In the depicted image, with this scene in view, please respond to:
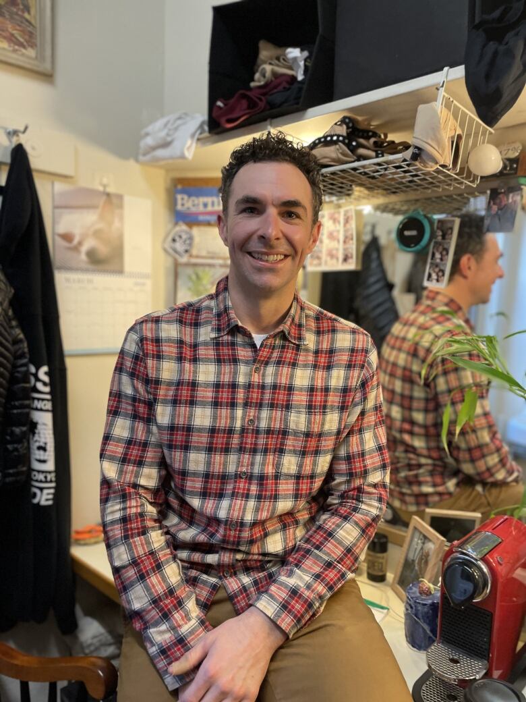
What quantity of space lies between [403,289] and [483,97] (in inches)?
71.6

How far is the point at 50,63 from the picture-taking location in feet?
5.43

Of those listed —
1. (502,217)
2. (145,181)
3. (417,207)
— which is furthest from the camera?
(145,181)

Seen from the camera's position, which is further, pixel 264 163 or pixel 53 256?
pixel 53 256

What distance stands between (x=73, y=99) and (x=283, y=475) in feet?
4.79

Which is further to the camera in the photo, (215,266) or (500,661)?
(215,266)

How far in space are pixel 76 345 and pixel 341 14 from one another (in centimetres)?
127

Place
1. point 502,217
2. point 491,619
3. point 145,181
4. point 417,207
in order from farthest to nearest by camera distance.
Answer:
point 145,181 > point 417,207 > point 502,217 > point 491,619

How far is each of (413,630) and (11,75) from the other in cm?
187

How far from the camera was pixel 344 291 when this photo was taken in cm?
244

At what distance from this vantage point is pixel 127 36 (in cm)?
188

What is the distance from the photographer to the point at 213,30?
1.49 metres

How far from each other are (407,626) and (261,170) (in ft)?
3.42

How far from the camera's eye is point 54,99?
169cm

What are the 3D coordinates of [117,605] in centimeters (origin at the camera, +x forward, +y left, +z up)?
(188, 53, -92)

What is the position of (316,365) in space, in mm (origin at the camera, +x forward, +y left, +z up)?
(1083, -112, -30)

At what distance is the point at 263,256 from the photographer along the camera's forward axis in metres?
1.03

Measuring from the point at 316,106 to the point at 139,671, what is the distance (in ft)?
4.28

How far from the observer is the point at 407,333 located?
68.7 inches

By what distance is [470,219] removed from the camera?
161 centimetres

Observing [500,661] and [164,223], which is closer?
[500,661]

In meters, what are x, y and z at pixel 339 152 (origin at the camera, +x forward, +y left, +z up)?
(1.24, -0.18, 0.47)

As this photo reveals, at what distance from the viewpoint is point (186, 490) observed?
3.38ft
